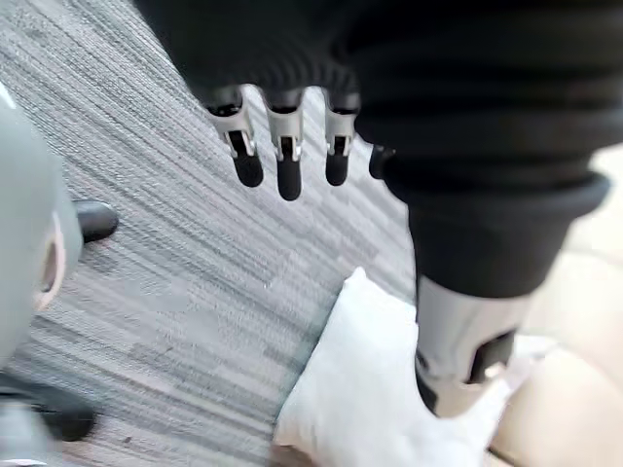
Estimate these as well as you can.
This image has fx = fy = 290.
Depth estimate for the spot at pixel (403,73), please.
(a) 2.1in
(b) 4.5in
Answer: (a) 2.1in
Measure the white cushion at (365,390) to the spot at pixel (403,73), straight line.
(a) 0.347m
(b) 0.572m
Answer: (b) 0.572m
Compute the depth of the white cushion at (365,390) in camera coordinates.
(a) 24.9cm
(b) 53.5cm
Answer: (b) 53.5cm
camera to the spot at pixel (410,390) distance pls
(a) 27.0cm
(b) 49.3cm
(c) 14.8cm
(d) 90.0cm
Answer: (b) 49.3cm
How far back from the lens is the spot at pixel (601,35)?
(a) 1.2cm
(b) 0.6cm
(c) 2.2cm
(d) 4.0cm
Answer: (d) 4.0cm
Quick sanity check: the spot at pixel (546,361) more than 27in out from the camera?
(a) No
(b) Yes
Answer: (a) No
